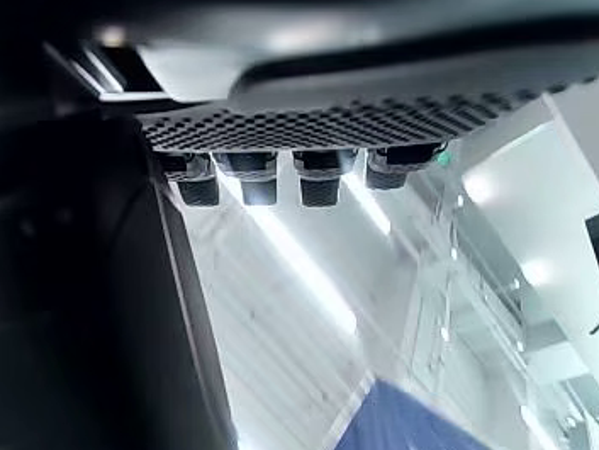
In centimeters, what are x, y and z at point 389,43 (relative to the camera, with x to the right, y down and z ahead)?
(0.8, -1.7, 5.1)

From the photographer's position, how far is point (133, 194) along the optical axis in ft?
0.199

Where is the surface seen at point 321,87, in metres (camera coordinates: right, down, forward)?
(0.002, -0.014, 0.057)

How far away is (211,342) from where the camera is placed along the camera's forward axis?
85 millimetres

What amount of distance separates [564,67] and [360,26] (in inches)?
0.84

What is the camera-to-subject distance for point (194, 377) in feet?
0.230

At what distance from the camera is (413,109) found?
0.222 feet

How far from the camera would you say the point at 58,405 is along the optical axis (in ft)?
0.169

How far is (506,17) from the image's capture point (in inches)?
1.88

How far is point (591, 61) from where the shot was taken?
0.054 metres

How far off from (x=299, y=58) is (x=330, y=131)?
0.100 ft

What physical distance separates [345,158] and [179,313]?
3.75 inches

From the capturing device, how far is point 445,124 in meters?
0.074

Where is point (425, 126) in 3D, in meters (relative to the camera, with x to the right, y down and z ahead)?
(0.018, -0.014, 0.076)

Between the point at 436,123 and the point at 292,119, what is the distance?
0.020 meters

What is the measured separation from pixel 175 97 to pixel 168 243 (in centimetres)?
1.9

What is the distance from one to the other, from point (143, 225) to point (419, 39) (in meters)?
0.036

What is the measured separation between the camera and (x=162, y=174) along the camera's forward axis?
7.4cm
